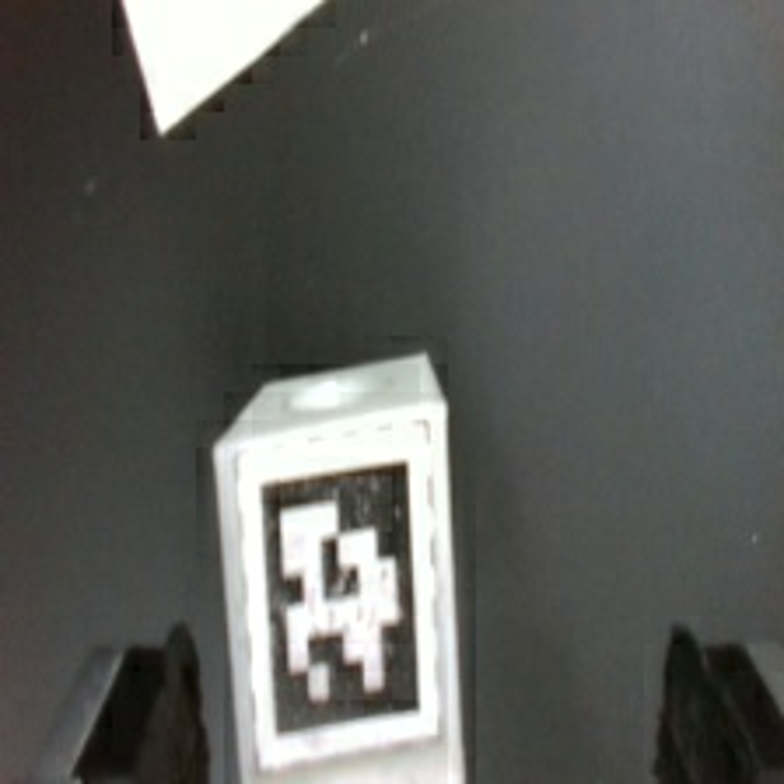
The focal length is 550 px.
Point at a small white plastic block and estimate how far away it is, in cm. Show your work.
Location: (337, 523)
Opposite edges: (224, 580), (448, 569)
Size in pixels = √((448 − 224)² + (580 − 569)²) = 224 px
Real size ≈ 2.9 cm
Depth = focal length × real size ÷ size in pixels = 550 × 2.9 ÷ 224 = 7.1 cm
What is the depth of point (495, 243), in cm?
10.0
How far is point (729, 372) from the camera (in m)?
0.103
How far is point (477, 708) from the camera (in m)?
0.108
